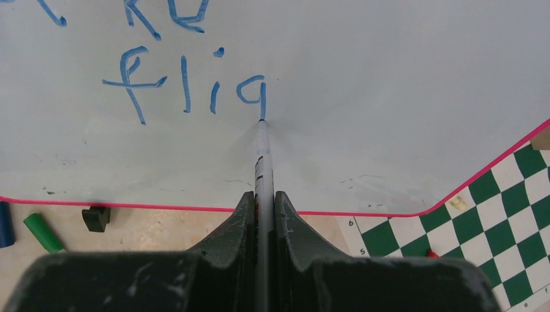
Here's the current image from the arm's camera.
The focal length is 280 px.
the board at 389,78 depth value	16.1cm
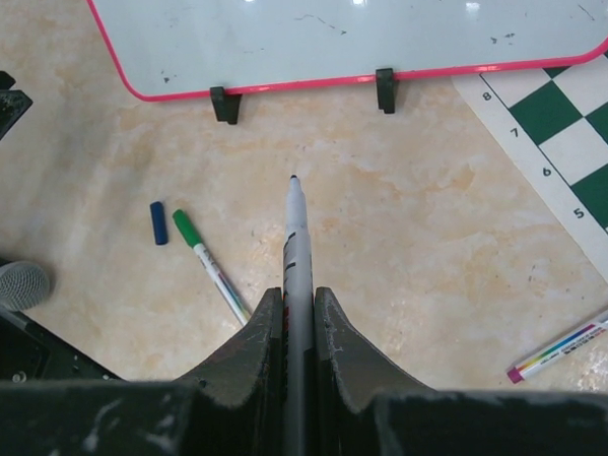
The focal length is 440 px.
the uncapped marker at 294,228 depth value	15.8cm
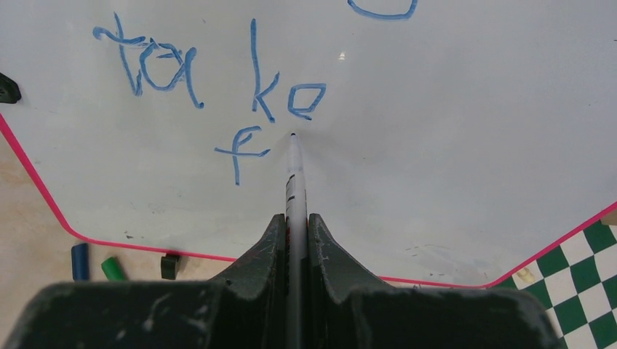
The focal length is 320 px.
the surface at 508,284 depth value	35.9cm
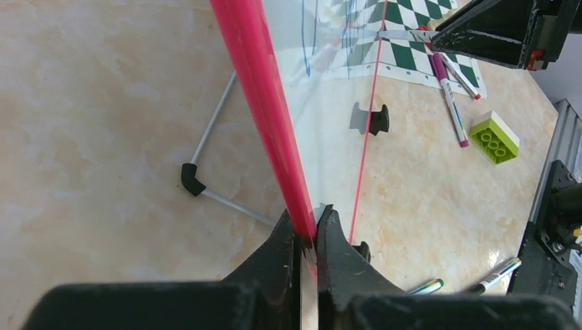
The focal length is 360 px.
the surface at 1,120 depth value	22.9cm
